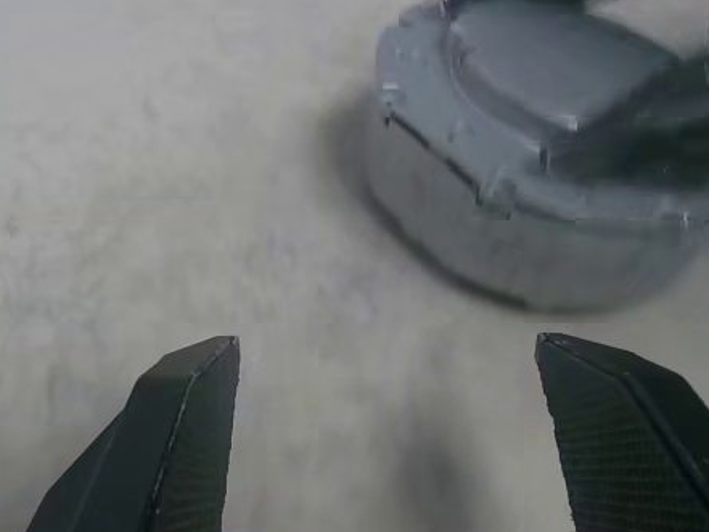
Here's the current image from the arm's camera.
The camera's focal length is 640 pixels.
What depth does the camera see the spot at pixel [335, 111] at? Roughly 187 mm from the viewpoint.
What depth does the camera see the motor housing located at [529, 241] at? Roughly 135 mm from the viewpoint.
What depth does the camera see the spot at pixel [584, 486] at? Roughly 89 mm from the viewpoint.
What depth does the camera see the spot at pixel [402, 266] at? Roughly 150 mm from the viewpoint.
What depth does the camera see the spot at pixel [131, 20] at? Roughly 210 mm from the viewpoint.
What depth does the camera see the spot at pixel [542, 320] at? Roughly 146 mm from the viewpoint.
